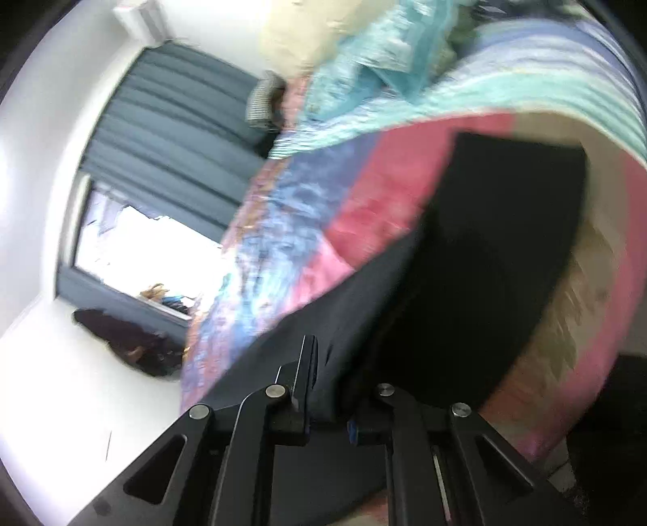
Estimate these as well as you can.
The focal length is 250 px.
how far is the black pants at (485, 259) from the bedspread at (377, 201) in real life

Roughly 16.7cm

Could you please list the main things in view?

In view are a bed with a multicolored cover, a black cloth item, teal and cream fabrics, a window with a blue-grey shade, pale walls, a dark bundle near the window, and black gripper jaws.

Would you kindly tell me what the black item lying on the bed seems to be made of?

It seems to be made of soft fabric.

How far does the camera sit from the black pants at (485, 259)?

Roughly 12.8cm

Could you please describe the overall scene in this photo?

The view is a tilted look at a room with a bed covered in a colorful patchwork-style spread, with a black piece of cloth lying across it. A window with a partly lowered blue-grey shade is on the left beside pale walls. The dark jaws of a gripper reach in from the bottom edge.

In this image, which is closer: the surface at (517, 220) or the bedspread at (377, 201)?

The surface at (517, 220)

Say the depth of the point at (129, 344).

Roughly 179.4cm

